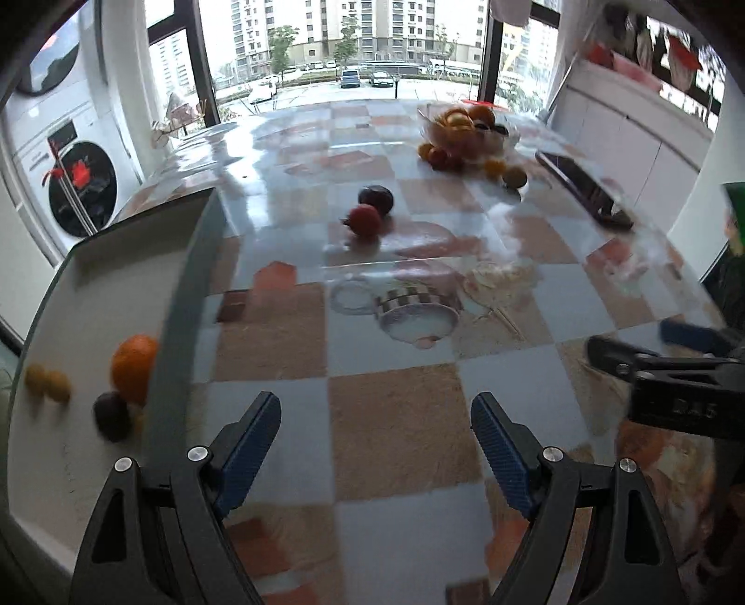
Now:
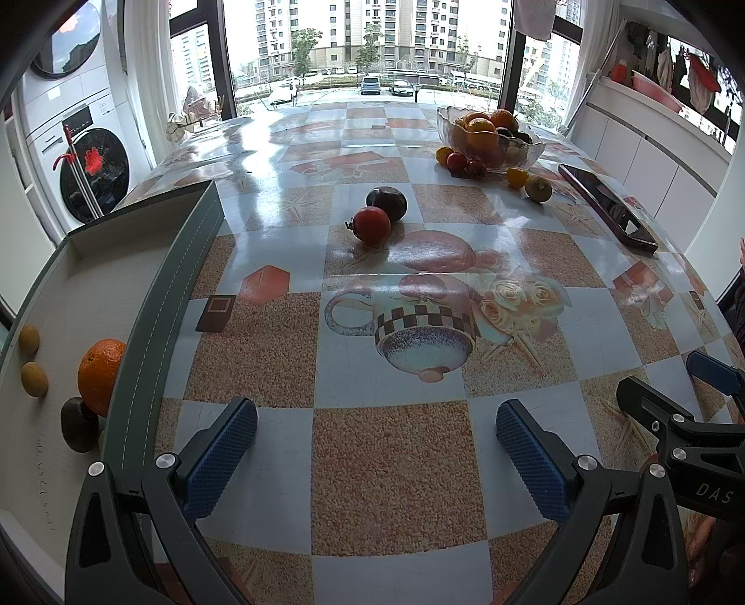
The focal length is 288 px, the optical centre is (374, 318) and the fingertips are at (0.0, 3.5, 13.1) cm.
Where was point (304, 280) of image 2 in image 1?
[308, 272]
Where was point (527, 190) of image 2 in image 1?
[504, 178]
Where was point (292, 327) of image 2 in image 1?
[302, 312]
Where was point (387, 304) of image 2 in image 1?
[383, 288]
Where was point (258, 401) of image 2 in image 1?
[278, 375]
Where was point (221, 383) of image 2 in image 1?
[243, 363]
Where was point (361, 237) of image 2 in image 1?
[356, 231]
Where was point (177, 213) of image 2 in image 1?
[180, 220]
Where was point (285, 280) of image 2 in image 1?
[291, 273]
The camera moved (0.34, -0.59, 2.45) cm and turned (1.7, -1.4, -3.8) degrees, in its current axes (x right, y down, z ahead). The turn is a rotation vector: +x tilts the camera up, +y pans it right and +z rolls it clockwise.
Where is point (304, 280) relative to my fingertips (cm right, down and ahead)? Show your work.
In image 1: (308, 272)
Lens distortion: small
Corrected for the turn = (308, 272) rotated by (-1.7, 1.4, 3.8) degrees = (319, 277)
Shift in x = 319 - 304 = 15 px
Pixels from centre = 319 - 374 = -55 px
Depth = (focal length × move right - pixels from centre × move ahead) / shift = (288 × 0.34 - (-55) × 2.45) / 15 = (97.92 - (-134.75)) / 15 = 232.67 / 15 = 15.5 cm
Right of the camera = (x - centre x) × depth / focal length = (304 - 374) × 15.5 / 288 = -3.8 cm
Down from the camera = (y - centre y) × depth / focal length = (280 - 318) × 15.5 / 288 = -2.0 cm
From the fingertips = (right, down, depth) - fingertips = (-3.8, -2.0, 15.5) - (0.0, 3.5, 13.1) = (-3.8, -5.5, 2.4) cm
If I closed now, would that point be between the fingertips? no
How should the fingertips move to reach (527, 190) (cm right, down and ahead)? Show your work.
In image 1: (504, 178)
Lens distortion: too large to triangulate
Depth by eye ≈ 22.1 cm
Right of the camera ≈ 14.2 cm
Down from the camera ≈ -11.9 cm
From the fingertips = (right, down, depth) - fingertips = (14.2, -11.9, 22.1) - (0.0, 3.5, 13.1) = (14.2, -15.4, 9.0) cm
If I closed now, would that point be between the fingertips? no
